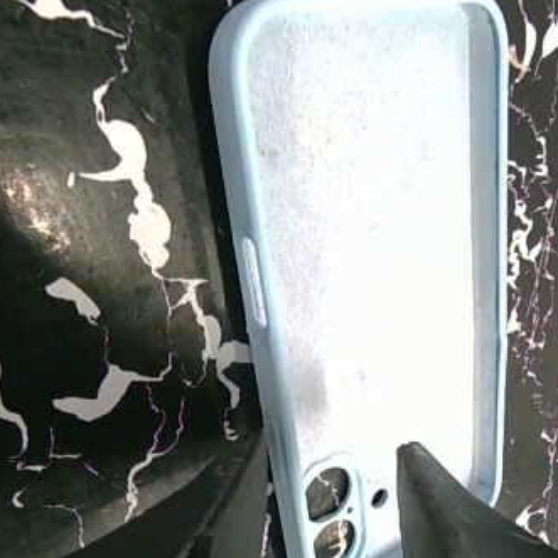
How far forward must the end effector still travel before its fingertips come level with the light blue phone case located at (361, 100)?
Something like 2.3 in.
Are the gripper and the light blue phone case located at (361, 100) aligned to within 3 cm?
No.
